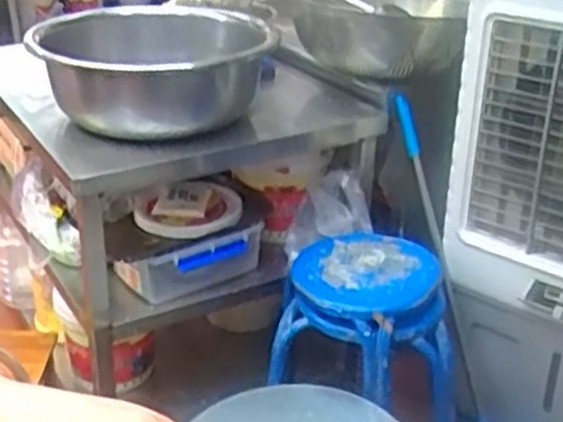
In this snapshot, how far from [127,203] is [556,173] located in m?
0.865

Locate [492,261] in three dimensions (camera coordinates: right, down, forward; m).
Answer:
(0.445, 0.107, 1.775)

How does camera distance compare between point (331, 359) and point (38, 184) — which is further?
point (38, 184)

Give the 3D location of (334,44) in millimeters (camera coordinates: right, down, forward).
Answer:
(115, -363, 1802)

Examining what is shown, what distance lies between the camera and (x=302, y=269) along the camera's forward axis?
1673 millimetres

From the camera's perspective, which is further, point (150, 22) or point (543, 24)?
point (150, 22)

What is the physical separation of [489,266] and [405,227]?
8.11 inches

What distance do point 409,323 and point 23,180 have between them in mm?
927

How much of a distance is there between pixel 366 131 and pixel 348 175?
10.4cm

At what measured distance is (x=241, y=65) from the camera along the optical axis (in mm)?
1573

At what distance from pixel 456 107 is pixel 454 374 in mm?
533

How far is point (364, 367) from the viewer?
5.180 ft

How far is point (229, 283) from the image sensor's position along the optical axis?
5.666 feet

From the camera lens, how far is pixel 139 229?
5.530 ft

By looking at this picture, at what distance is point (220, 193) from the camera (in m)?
1.844

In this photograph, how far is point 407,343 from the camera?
1.571 meters

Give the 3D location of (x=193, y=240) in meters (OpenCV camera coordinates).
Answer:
(-0.178, 0.061, 1.668)

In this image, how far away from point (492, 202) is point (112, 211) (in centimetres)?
79.2

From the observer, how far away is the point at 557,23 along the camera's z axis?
5.058 feet

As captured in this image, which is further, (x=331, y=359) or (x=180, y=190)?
(x=180, y=190)

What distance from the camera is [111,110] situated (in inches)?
60.66
